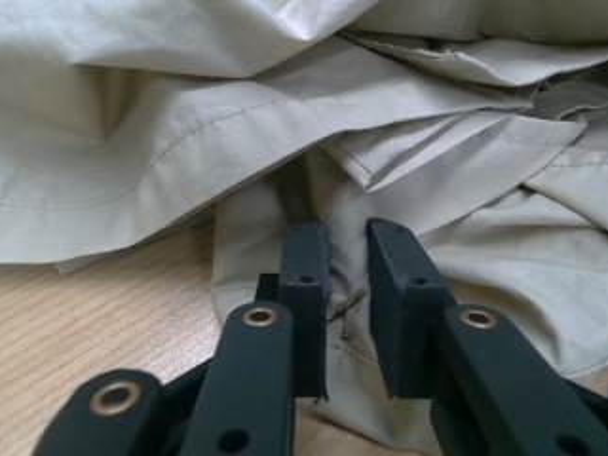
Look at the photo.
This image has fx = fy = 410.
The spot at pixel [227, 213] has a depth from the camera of 10.4 centimetres.
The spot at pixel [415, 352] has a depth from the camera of 7.3 centimetres.
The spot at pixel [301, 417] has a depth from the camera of 8.6 centimetres.
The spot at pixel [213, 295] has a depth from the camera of 10.7 centimetres.
